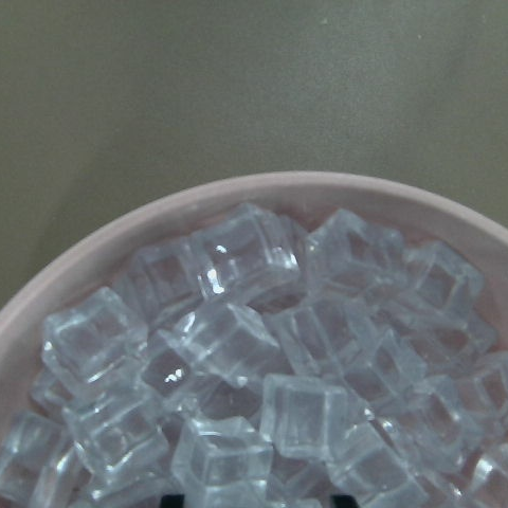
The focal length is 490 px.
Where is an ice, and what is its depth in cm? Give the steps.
Pixel: (90, 336)
Opposite edges: (53, 372), (124, 304)
Size in the image = √((124 − 53)² + (372 − 304)²) = 98 px
Real size ≈ 3.2 cm
Distance = focal length × real size / size in the image = 490 × 3.2 / 98 = 16.0 cm
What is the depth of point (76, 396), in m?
0.158
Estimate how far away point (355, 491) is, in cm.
15.5
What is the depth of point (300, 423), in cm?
15.6
